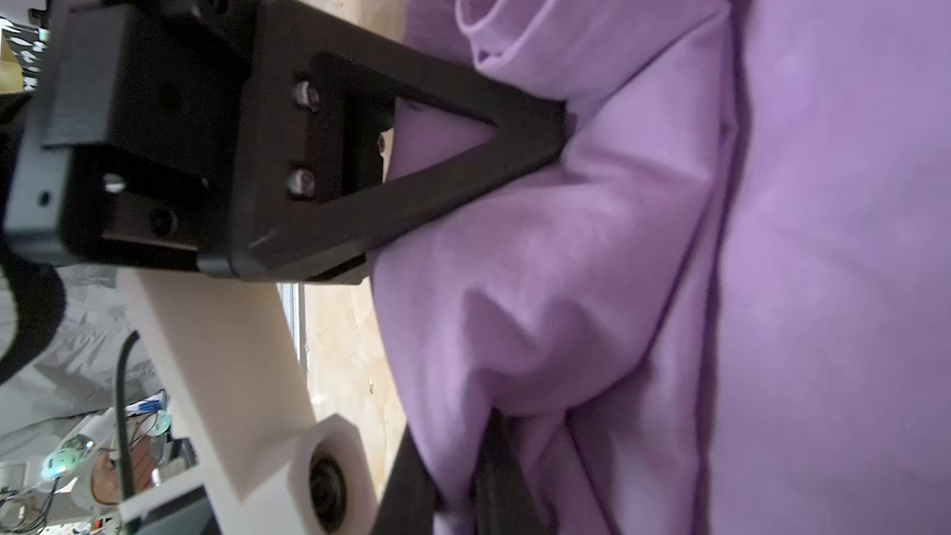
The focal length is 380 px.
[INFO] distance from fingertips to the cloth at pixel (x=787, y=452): 6.7 cm
